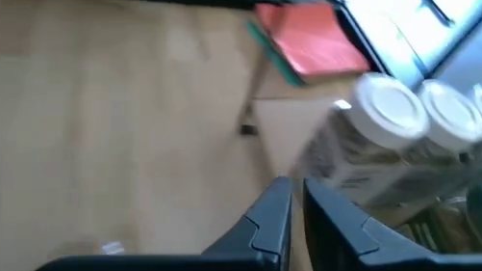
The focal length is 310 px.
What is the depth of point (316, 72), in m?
0.39
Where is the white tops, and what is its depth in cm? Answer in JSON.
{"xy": [390, 111], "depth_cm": 16.9}
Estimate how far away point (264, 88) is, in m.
0.37
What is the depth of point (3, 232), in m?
0.21
